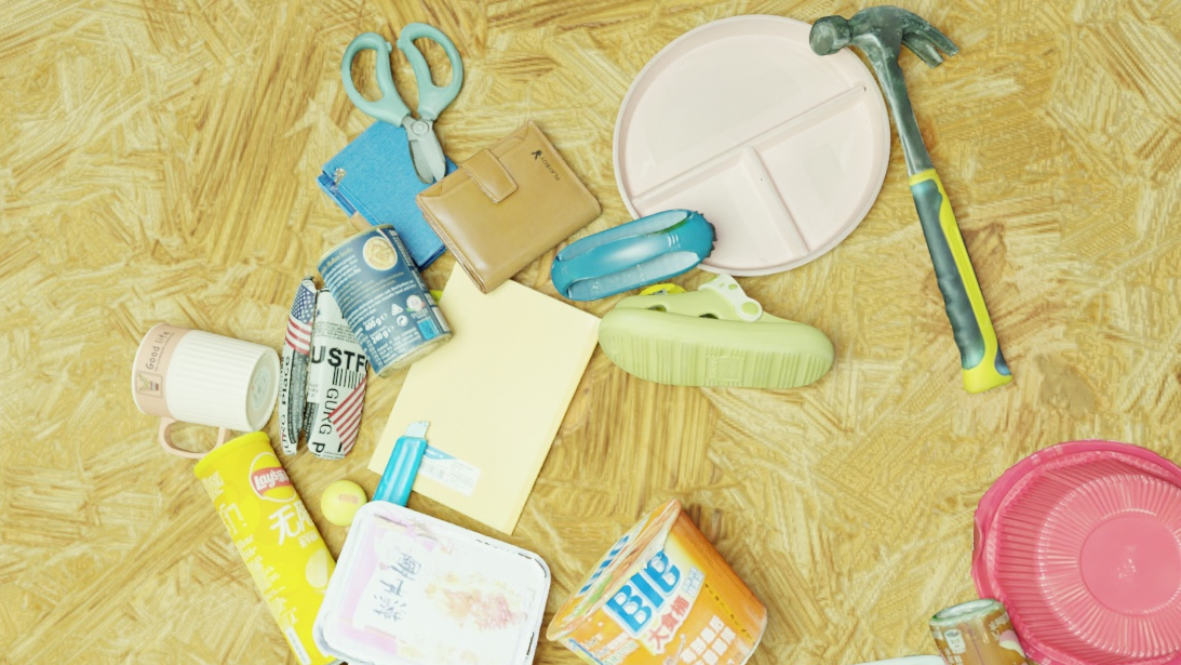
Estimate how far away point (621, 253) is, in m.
0.80
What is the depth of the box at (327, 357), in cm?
89.1
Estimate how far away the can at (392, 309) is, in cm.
84.3
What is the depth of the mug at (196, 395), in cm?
88.9
